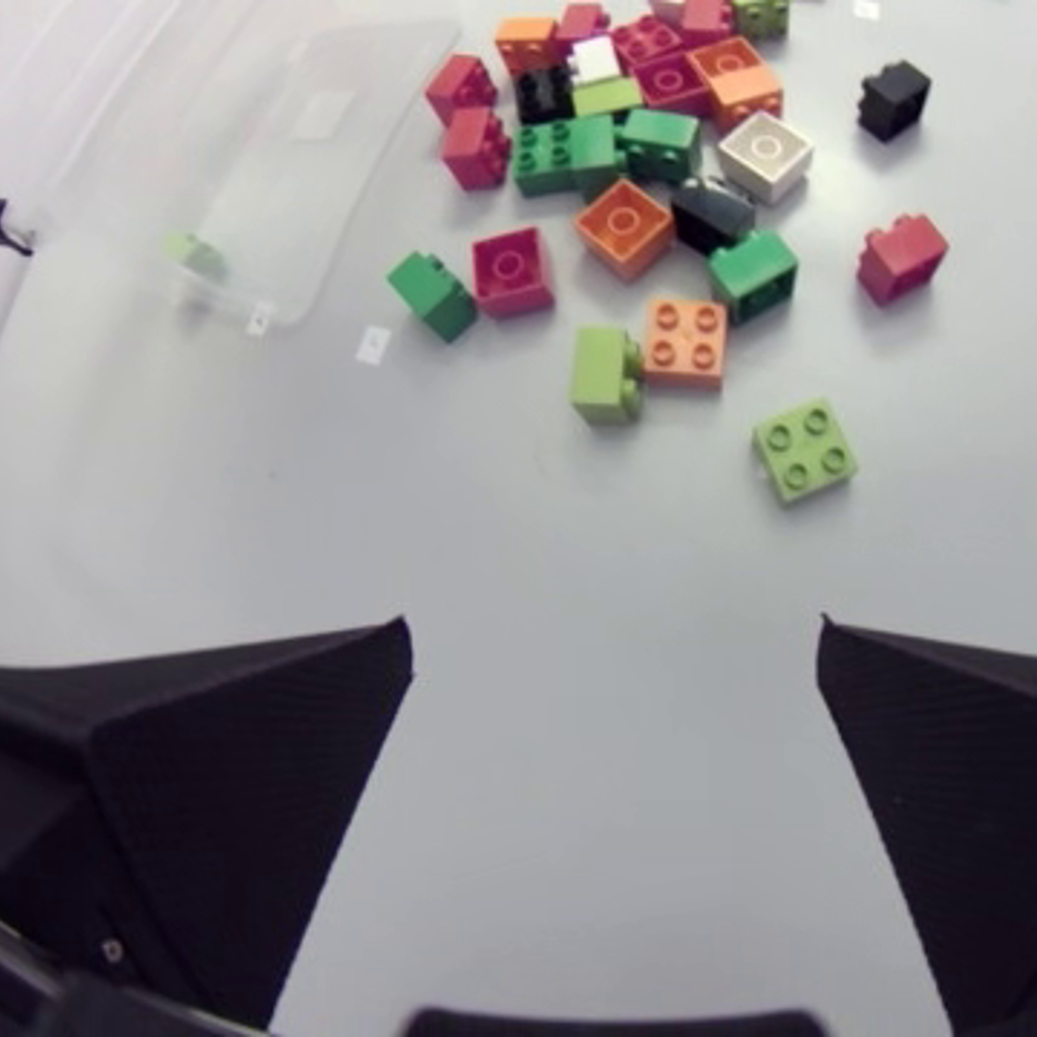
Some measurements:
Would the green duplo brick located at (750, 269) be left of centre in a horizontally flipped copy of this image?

Yes

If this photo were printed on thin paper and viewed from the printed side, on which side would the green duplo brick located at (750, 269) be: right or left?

Right

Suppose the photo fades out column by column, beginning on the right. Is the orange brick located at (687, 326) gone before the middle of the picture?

Yes

